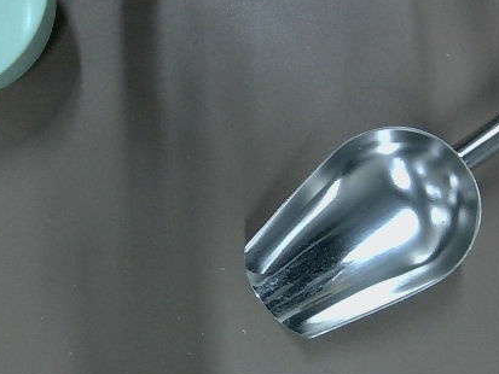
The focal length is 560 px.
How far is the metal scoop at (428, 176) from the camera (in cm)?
32.2
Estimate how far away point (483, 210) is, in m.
0.357
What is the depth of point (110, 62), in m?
0.374
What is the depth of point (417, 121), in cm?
36.2
